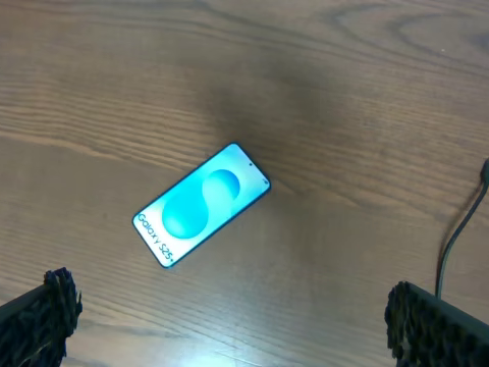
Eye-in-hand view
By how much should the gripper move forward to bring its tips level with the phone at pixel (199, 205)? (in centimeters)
26.9 centimeters or so.
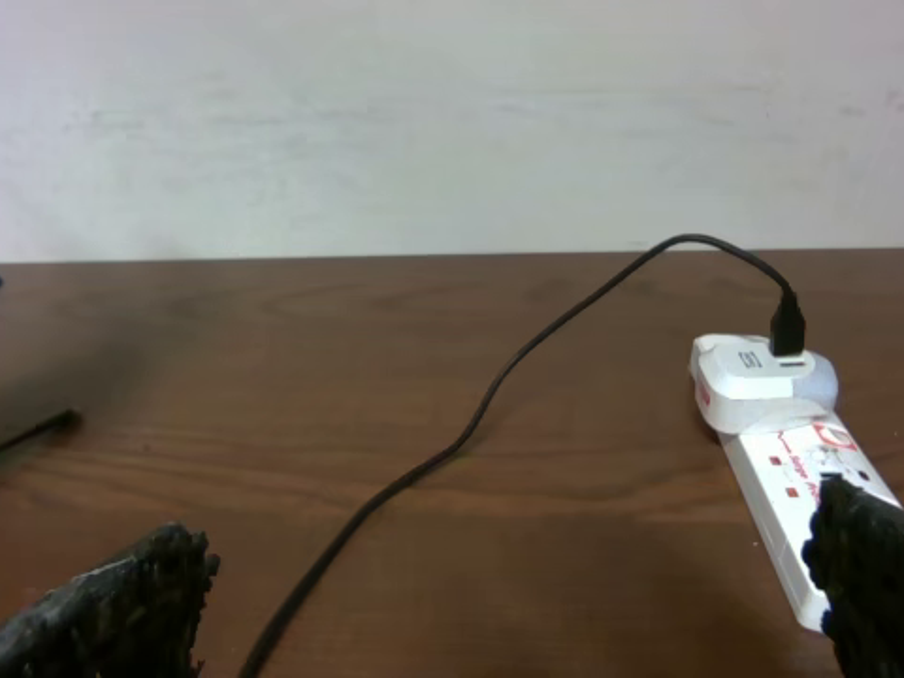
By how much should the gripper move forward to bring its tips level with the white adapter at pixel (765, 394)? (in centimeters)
20.1 centimeters or so.
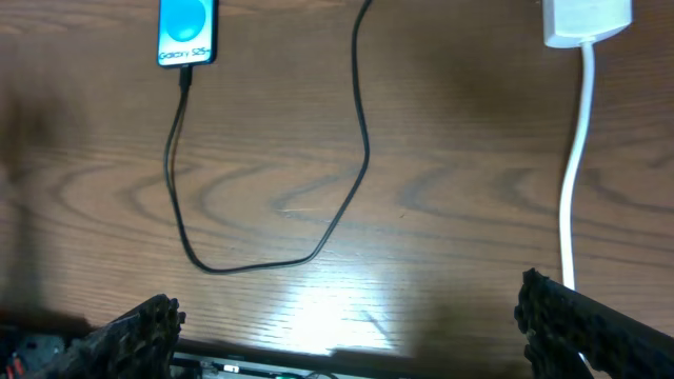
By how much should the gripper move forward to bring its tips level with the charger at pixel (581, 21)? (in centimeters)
26.6 centimeters or so.
